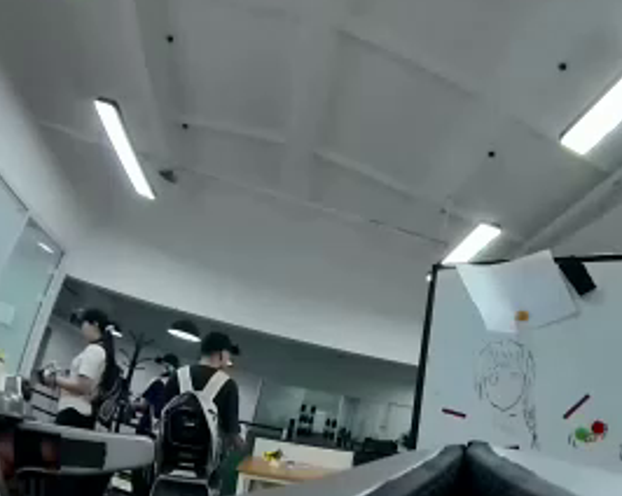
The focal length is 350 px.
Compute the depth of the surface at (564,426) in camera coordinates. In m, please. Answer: 0.58
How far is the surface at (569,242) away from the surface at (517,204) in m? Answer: 0.73
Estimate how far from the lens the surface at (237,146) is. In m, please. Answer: 3.99
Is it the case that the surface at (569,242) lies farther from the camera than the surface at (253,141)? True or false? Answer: False.
